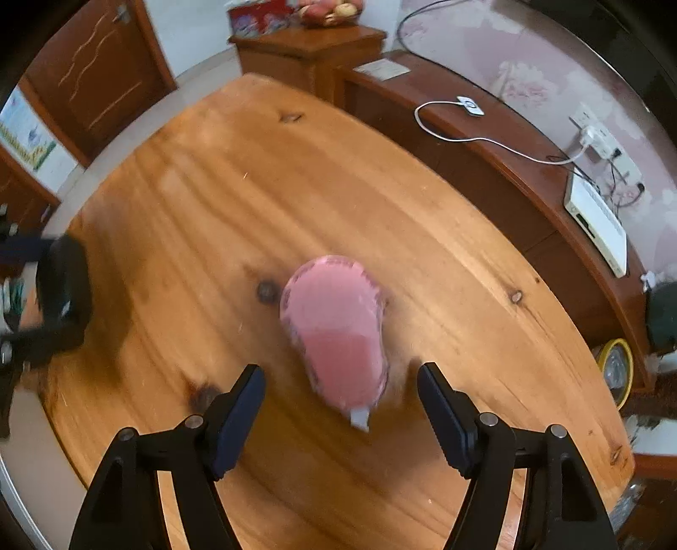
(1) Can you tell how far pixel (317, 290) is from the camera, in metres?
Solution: It's roughly 0.114 m from the lens.
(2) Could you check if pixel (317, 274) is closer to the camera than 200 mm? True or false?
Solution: true
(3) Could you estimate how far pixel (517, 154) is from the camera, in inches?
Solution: It's about 21.5 in away.
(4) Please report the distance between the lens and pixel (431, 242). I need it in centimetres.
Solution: That's 14.0 cm.
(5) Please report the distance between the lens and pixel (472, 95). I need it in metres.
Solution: That's 0.612 m.
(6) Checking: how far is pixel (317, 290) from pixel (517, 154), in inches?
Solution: 31.2 in or so.
